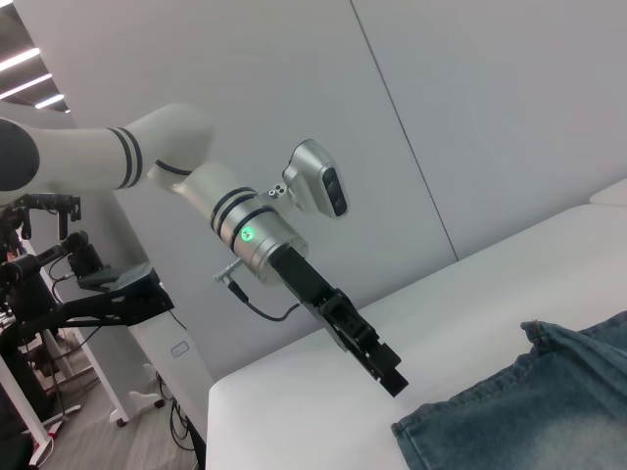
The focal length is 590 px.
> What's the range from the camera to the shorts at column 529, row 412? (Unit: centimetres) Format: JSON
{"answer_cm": 44.2}
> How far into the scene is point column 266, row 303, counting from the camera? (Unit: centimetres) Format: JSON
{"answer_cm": 84.4}
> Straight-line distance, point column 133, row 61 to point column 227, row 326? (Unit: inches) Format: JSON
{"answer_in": 14.9}
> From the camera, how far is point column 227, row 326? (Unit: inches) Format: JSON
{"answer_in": 33.1}
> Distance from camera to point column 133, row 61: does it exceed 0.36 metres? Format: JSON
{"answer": true}
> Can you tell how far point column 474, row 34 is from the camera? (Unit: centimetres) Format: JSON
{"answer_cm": 83.7}
